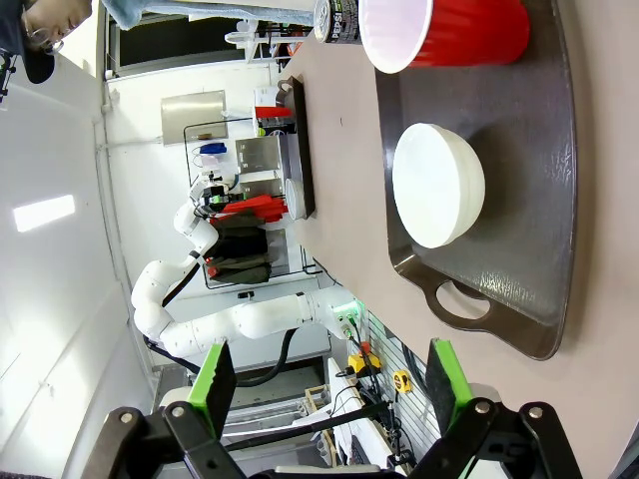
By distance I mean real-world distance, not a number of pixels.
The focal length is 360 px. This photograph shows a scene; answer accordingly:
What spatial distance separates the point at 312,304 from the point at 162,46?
380.4 cm

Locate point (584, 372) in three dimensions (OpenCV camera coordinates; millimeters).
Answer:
(205, 97, 216)

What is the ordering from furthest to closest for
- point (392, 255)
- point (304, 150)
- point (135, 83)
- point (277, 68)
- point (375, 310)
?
point (277, 68) > point (135, 83) > point (304, 150) > point (375, 310) > point (392, 255)

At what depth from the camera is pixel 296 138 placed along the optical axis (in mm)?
1022

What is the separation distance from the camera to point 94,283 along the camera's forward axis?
2.935m

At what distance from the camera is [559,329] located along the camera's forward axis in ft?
0.727

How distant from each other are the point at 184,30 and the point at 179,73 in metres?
0.548

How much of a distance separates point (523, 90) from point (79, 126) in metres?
3.623

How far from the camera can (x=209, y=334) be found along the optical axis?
1083 mm

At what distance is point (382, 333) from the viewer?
1.002 meters

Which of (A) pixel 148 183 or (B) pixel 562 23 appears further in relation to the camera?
(A) pixel 148 183

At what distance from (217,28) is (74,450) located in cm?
439.9

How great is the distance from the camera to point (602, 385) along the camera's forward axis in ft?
0.649

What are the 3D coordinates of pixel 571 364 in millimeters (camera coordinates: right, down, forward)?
(201, 94, 230)

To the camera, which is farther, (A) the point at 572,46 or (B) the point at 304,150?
(B) the point at 304,150

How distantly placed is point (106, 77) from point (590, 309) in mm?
4447

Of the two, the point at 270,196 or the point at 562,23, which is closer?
the point at 562,23

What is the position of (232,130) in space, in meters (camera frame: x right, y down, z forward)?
(-0.996, -1.325, 3.869)

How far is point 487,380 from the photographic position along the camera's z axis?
0.344 metres

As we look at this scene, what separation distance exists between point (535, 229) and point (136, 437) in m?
0.292

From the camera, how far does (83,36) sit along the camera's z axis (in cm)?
271.1

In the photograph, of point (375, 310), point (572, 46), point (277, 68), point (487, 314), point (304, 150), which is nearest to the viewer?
point (572, 46)

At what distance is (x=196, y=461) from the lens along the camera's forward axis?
0.241ft
